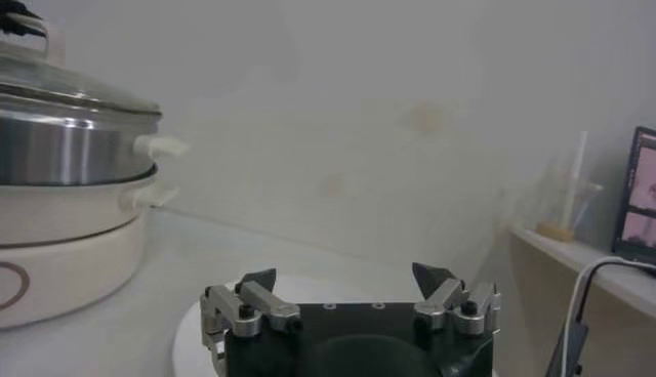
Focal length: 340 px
Prompt: At which pixel can you see the cover, and how far away, in centimeters?
Response: [71, 88], 30.1 centimeters

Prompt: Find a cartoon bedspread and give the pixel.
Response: Not in frame.

Prompt: The spot at pixel [506, 235] and the steel pot: which of them is farther from the lens?
Response: The spot at pixel [506, 235].

